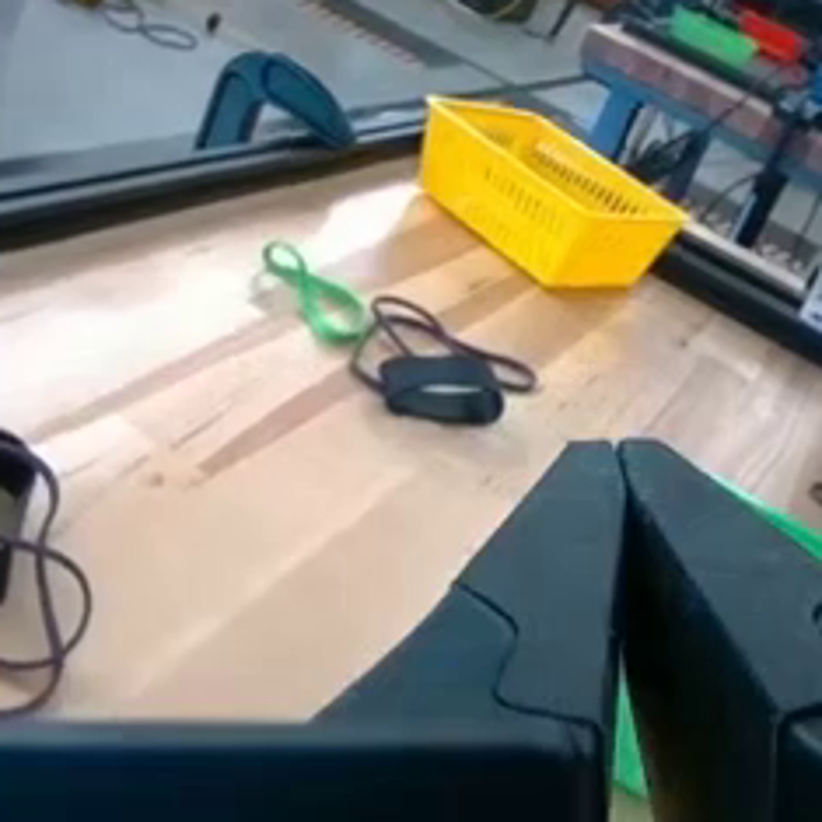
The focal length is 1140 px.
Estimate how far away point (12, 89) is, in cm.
297.1
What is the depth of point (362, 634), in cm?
34.2
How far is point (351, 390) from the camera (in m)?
0.470
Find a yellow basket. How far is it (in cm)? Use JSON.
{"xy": [519, 180], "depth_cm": 66.0}
